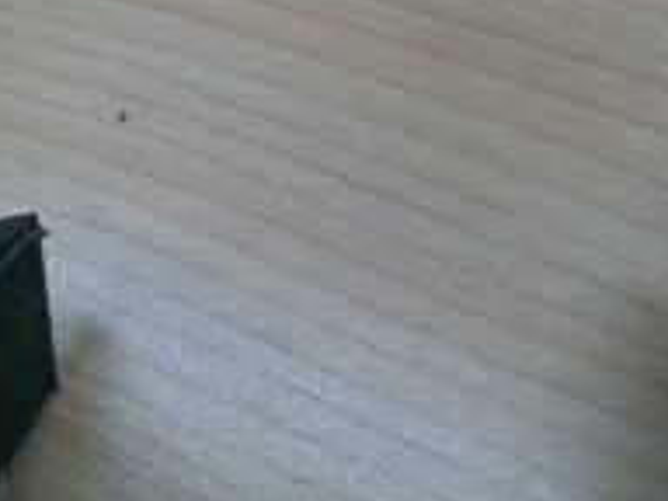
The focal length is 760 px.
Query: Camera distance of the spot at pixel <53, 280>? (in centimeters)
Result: Roughly 10.6 centimeters from the viewpoint.
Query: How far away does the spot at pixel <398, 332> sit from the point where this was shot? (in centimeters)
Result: 10.5 centimeters, roughly.
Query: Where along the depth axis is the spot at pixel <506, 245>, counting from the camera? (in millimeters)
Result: The camera is 111 millimeters from the spot at pixel <506, 245>.
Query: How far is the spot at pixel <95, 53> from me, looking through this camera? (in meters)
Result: Roughly 0.123 meters from the viewpoint.
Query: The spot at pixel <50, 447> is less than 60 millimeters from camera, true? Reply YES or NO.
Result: NO
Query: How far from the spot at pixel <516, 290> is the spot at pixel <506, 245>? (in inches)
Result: 0.3 inches
